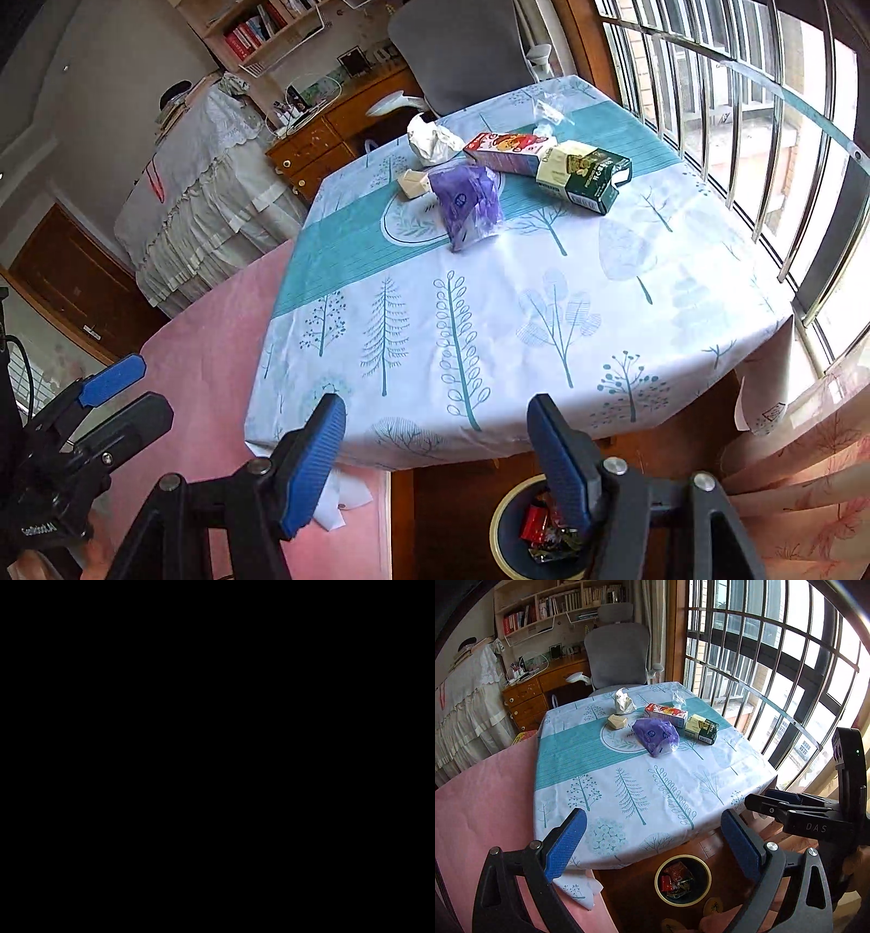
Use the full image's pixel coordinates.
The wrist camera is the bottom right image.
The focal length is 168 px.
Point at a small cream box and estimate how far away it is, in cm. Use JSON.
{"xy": [616, 721], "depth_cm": 51.2}
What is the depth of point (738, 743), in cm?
48.3
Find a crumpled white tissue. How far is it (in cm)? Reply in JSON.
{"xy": [623, 701], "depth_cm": 54.5}
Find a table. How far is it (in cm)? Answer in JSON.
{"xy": [641, 785], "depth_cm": 38.5}
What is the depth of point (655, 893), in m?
0.707
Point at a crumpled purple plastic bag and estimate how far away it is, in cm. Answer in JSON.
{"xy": [655, 737], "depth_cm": 44.3}
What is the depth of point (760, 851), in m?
0.062
